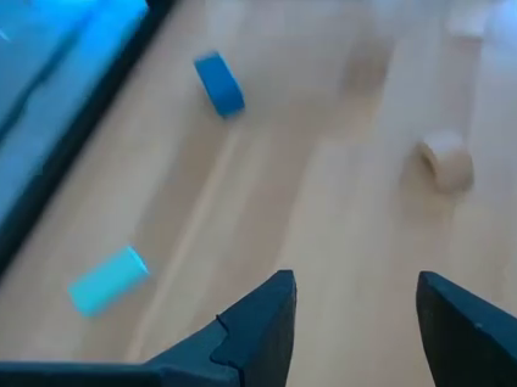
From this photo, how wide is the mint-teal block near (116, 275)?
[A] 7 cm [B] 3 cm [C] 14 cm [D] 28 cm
[B]

